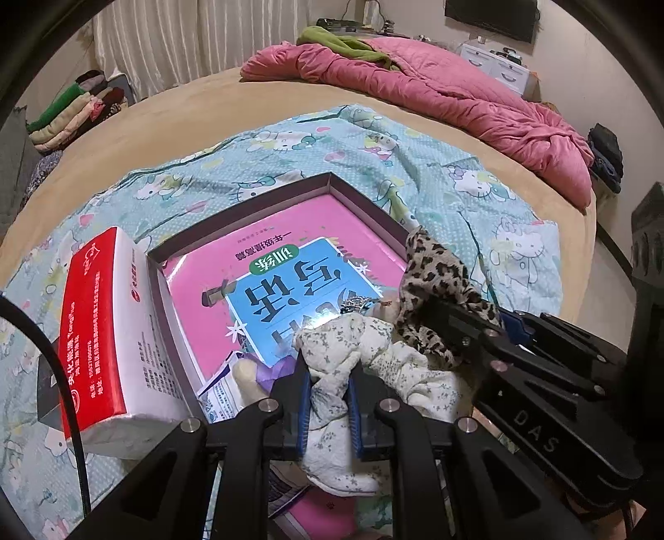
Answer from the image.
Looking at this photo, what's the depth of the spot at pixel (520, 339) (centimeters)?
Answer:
The camera is 11cm from the spot at pixel (520, 339).
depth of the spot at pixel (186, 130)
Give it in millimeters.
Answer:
About 452mm.
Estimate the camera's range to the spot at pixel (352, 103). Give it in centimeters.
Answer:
53cm.
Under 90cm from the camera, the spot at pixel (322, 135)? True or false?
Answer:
True
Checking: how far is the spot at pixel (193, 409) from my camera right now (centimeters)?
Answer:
14cm or so.
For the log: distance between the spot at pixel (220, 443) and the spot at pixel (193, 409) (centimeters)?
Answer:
Roughly 10cm.
